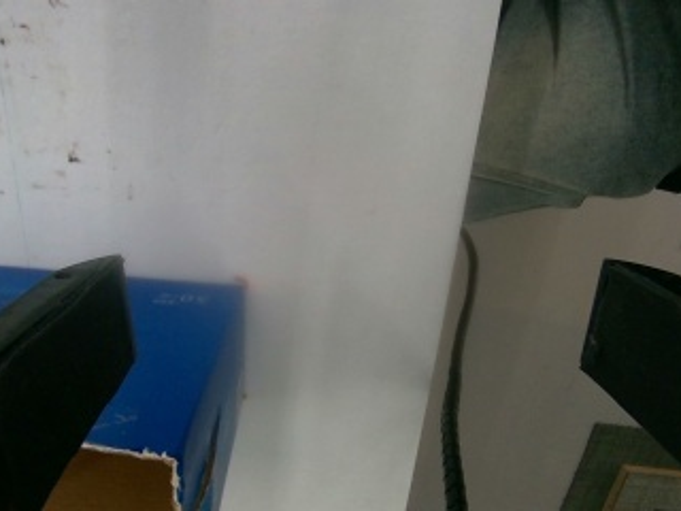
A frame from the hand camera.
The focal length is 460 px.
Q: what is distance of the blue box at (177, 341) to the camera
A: Around 9.7 in
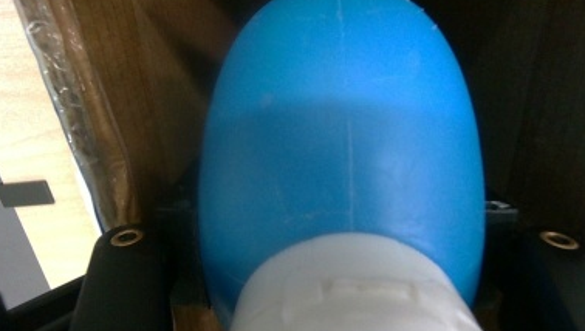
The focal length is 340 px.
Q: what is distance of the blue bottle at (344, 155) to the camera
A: Around 2.5 in
